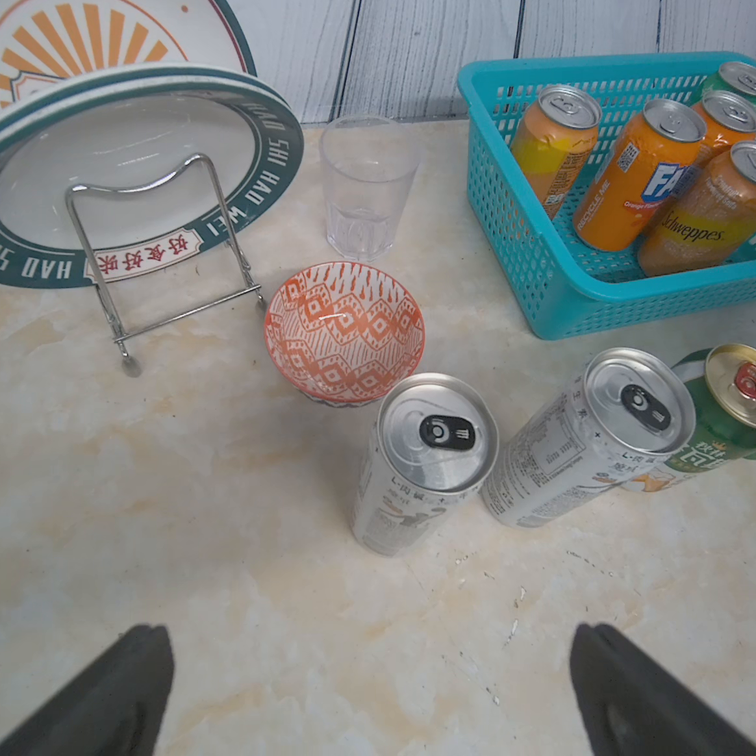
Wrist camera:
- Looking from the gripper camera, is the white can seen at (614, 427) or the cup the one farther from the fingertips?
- the cup
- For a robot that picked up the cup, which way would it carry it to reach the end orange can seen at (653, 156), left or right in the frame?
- right
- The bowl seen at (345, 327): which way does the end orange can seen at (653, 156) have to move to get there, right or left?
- left
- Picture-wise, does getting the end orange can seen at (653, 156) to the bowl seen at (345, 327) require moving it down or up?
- down
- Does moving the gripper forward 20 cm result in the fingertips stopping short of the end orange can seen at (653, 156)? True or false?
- true
